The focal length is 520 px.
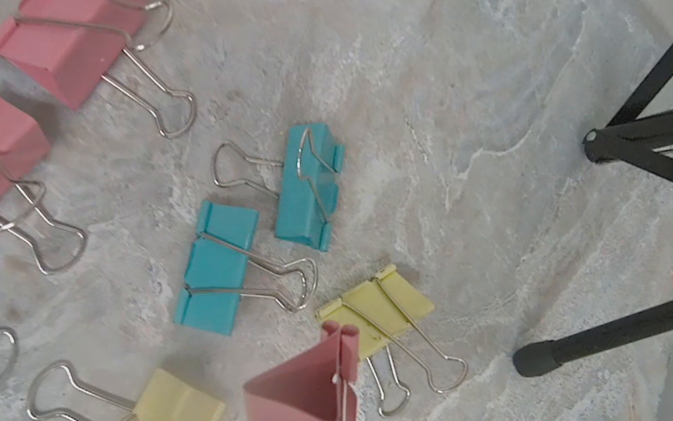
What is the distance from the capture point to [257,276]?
0.240 metres

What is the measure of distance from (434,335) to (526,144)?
0.135 metres

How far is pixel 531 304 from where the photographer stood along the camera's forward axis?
327 mm

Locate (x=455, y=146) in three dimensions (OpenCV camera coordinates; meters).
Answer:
(0.070, -0.033, 0.308)

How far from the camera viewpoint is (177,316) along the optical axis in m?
0.212

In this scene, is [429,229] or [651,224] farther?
[651,224]

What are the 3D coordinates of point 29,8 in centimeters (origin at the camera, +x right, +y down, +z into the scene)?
(-11.4, -6.9, 20.3)

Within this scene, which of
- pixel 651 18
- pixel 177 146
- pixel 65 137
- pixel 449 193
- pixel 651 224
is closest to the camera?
pixel 65 137

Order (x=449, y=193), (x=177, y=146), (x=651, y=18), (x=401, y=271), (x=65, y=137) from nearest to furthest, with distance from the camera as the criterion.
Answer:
(x=65, y=137), (x=177, y=146), (x=401, y=271), (x=449, y=193), (x=651, y=18)

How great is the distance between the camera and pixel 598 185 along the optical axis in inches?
14.60

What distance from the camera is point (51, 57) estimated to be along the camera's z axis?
0.620 feet

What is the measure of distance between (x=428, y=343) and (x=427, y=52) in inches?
6.04

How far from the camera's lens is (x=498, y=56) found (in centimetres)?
33.4

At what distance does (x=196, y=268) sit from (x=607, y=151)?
0.869 ft

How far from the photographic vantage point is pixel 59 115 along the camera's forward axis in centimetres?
20.8

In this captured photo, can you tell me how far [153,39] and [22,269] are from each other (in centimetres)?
10.3

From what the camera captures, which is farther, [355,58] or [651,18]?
[651,18]

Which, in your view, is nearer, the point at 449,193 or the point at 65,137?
the point at 65,137

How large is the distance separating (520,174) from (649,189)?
0.142 meters

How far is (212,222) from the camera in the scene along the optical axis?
224mm

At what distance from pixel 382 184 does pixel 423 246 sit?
4.1cm

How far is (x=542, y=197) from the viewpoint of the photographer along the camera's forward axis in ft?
1.120

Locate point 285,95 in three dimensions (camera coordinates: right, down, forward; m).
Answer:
(-0.025, -0.050, 0.258)
